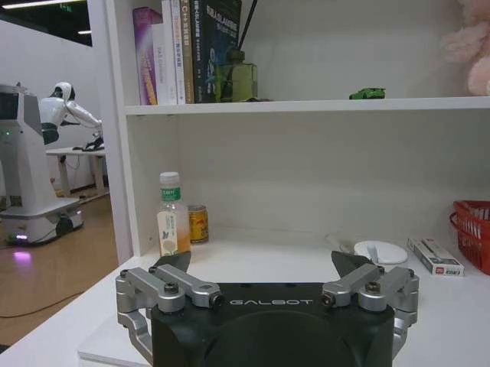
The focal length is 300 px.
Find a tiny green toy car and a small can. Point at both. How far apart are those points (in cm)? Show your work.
Tiny green toy car: pixel (367, 93), depth ~ 56.7 cm
Small can: pixel (197, 223), depth ~ 75.6 cm
Difference across the image ~ 44.0 cm
Depth difference = 75.6 - 56.7 = 18.9 cm
Total distance = sqrt(difference across the image**2 + depth difference**2) = sqrt(44.0**2 + 18.9**2) = 47.9 cm
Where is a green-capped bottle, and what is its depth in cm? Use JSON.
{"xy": [172, 222], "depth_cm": 63.6}
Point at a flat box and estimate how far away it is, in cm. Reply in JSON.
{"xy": [434, 256], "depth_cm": 63.8}
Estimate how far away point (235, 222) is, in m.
0.893
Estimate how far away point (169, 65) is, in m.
0.644
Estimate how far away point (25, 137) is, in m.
2.405
